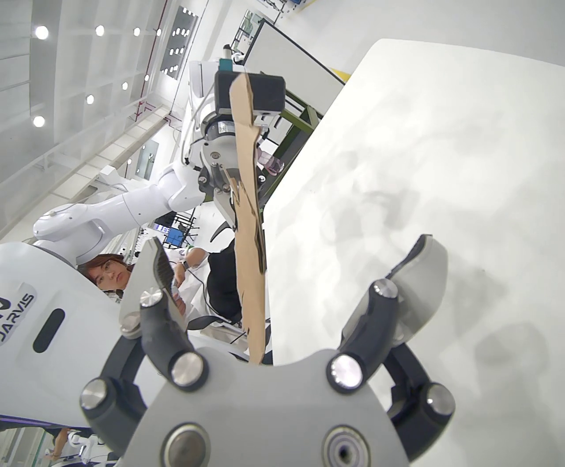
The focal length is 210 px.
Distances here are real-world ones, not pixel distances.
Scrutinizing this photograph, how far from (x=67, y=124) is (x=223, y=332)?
19.424 feet

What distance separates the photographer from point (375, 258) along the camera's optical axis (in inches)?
11.92

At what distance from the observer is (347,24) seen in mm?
2089

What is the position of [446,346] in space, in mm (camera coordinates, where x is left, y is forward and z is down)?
(-164, 192, 124)

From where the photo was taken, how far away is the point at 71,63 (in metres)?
3.571

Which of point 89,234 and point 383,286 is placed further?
point 89,234

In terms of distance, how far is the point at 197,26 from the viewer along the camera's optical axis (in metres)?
4.998

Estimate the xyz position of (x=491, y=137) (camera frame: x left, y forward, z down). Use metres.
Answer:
(-0.236, 0.215, -0.093)

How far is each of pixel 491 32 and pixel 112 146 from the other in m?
7.176

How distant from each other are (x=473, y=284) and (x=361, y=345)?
20.7cm

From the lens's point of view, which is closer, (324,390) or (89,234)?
(324,390)

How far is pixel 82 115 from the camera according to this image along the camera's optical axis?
441.3cm

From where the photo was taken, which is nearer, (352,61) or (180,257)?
(180,257)

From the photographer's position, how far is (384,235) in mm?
302

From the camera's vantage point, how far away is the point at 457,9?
1011 millimetres

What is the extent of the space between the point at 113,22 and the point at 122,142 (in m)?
2.678

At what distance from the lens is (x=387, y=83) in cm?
39.6

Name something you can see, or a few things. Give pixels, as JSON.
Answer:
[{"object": "carton", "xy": [249, 248]}]
